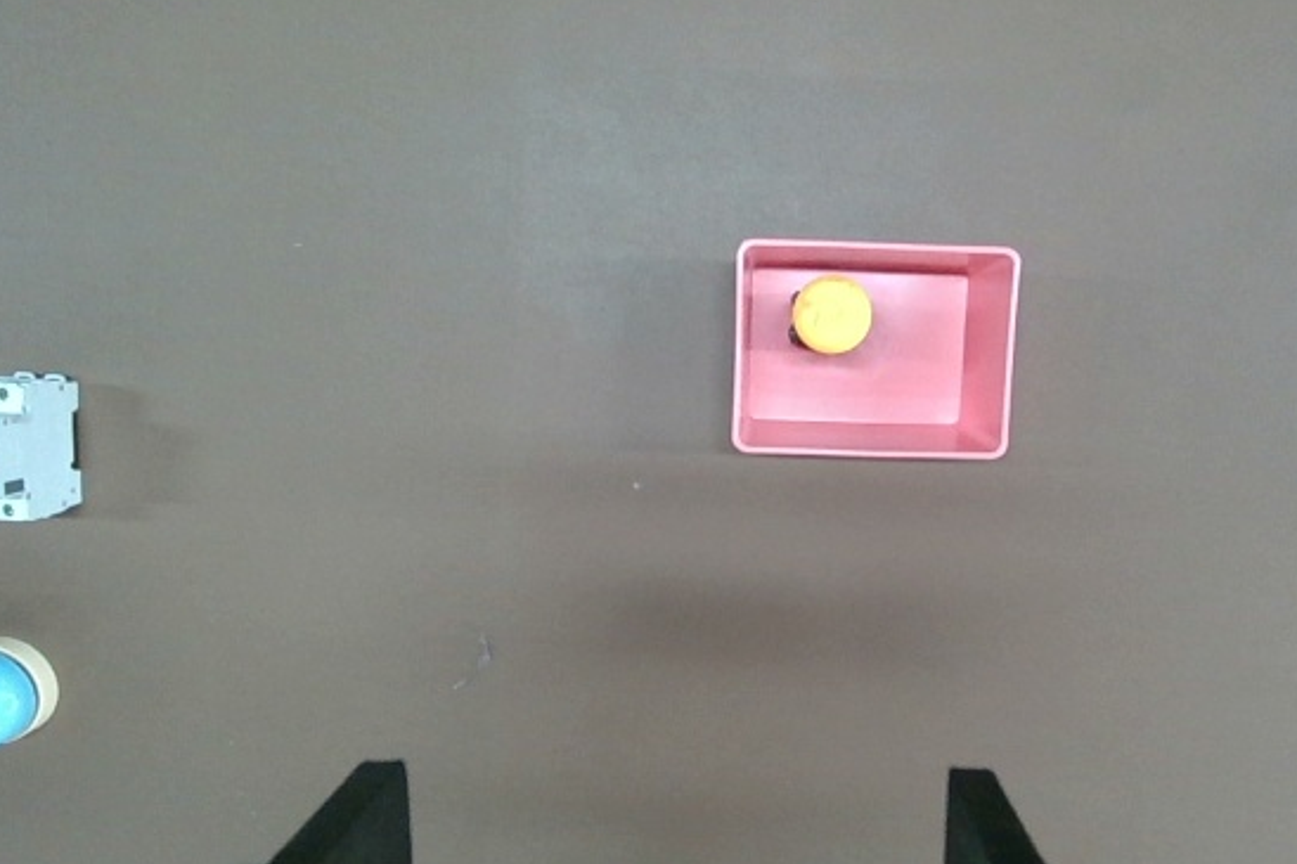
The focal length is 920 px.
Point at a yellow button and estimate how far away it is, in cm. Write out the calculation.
Pixel: (831, 318)
Endpoints: (791, 314), (872, 314)
Apparent size = 872 − 791 = 81 px
Real size ≈ 4.0 cm
Distance from the camera = focal length × real size ÷ apparent size = 920 × 4.0 ÷ 81 = 45.4 cm
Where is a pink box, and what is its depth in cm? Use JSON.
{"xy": [995, 349], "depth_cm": 48.9}
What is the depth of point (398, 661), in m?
0.565
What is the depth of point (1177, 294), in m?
0.539
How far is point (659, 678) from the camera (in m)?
0.570
